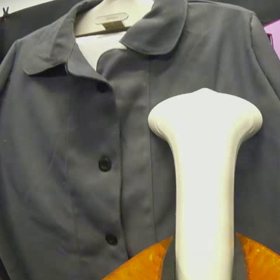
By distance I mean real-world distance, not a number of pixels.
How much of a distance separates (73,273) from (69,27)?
386mm

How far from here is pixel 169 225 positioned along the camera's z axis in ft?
0.823

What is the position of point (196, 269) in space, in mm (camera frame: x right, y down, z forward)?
(24, 75, 102)

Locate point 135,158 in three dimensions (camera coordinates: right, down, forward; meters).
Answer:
(-0.005, 0.024, 0.265)

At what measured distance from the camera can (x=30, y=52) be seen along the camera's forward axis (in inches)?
13.11

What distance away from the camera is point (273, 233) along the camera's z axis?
202 millimetres

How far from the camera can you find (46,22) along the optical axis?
106.2cm

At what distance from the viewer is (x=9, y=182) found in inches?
11.78

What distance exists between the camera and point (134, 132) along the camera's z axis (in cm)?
27.1

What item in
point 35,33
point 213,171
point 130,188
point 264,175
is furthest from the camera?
point 35,33

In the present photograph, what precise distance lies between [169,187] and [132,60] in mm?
179

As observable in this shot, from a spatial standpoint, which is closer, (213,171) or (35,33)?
(213,171)

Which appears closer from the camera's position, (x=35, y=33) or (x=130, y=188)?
(x=130, y=188)

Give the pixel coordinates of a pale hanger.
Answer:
(113,4)

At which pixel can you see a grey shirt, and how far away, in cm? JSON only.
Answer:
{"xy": [79, 157], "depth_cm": 27.7}

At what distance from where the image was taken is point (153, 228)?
251mm

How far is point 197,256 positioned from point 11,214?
0.950ft

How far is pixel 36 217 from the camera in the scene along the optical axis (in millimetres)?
283

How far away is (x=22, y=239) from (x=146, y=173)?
220 mm
